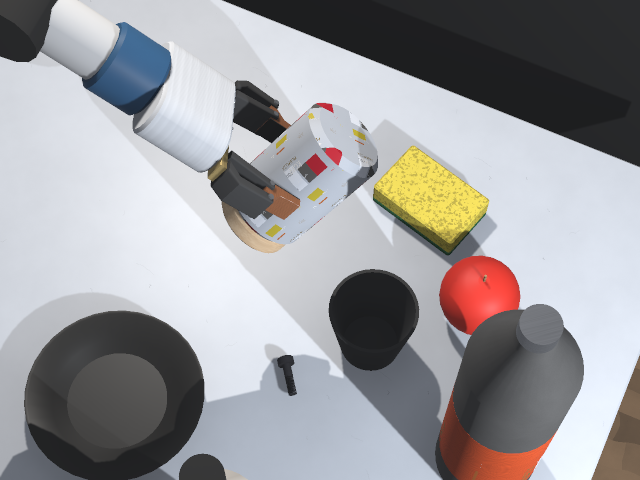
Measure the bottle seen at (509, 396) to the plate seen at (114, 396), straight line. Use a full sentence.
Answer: Measured in 3D, the distance from the bottle seen at (509, 396) to the plate seen at (114, 396) is 41.1 cm.
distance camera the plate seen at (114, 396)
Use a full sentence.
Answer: The plate seen at (114, 396) sits 116.6 cm from the camera.
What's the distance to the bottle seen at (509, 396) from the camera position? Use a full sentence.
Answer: The depth of the bottle seen at (509, 396) is 91.0 cm.
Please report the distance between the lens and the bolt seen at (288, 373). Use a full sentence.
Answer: The bolt seen at (288, 373) has a depth from the camera of 116.9 cm.
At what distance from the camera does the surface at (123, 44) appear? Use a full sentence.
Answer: Looking through the camera, the surface at (123, 44) is about 92.1 cm away.
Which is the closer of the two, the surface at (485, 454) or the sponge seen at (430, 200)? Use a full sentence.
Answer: When the surface at (485, 454) and the sponge seen at (430, 200) are compared by distance to the camera, the closer is the surface at (485, 454).
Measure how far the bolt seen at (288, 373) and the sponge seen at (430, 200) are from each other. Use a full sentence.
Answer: The direct distance between the bolt seen at (288, 373) and the sponge seen at (430, 200) works out to 21.6 cm.
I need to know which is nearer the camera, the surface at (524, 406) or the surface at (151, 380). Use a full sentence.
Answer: Of the surface at (524, 406) and the surface at (151, 380), the one in front from the camera's view is the surface at (524, 406).
